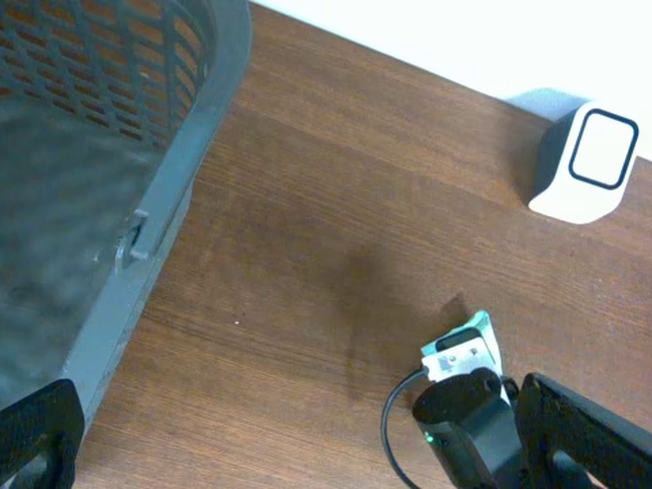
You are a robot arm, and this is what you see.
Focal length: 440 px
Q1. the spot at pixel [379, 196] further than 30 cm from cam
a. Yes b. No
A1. a.

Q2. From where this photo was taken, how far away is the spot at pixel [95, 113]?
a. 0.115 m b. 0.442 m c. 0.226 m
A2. b.

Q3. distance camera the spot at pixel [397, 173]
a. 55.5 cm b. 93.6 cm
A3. a.

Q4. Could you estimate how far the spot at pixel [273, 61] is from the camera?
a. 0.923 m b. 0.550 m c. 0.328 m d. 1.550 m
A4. b.

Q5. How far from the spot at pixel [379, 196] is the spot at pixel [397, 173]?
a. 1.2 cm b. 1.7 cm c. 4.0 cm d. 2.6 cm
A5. c.

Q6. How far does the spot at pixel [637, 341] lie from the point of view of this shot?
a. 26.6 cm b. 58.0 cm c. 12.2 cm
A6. b.

